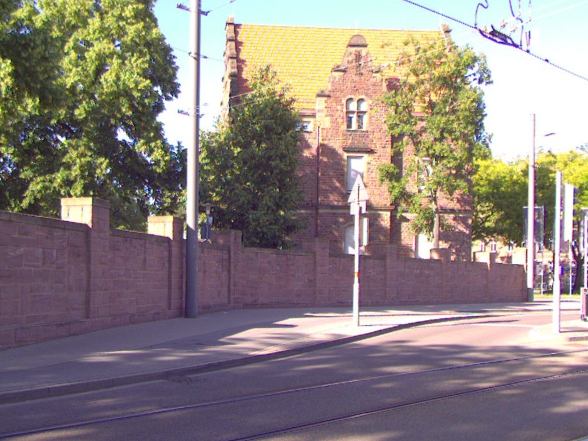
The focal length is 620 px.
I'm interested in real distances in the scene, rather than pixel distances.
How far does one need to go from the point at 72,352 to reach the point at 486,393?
19.7ft

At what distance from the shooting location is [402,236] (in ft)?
152

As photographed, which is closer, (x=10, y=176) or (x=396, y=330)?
(x=396, y=330)

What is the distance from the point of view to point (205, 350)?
33.7 ft

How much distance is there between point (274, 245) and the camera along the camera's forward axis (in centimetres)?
2663

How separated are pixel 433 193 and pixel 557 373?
37248 mm

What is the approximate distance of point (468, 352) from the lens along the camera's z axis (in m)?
12.4

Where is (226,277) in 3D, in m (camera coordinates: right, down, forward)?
(-2.31, 1.85, 20.90)

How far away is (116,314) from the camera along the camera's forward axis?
1344 cm

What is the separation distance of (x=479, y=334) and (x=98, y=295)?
29.9 ft

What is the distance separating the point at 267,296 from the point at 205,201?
492cm

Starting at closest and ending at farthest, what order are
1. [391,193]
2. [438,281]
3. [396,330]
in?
[396,330], [438,281], [391,193]

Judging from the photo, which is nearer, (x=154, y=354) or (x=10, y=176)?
(x=154, y=354)

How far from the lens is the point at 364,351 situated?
1175 centimetres

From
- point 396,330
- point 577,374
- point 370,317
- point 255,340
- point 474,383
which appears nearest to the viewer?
point 474,383

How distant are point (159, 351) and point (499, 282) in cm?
3049

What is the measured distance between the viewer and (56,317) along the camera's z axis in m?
11.2

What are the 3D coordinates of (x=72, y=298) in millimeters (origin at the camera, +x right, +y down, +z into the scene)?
(-4450, 1493, 11857)

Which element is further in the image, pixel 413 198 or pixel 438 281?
pixel 413 198

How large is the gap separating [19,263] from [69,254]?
1.60m

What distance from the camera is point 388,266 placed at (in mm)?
28561

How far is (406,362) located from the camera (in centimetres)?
1092

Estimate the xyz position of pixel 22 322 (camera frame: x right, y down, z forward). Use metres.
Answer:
(-4.75, 1.70, 10.16)
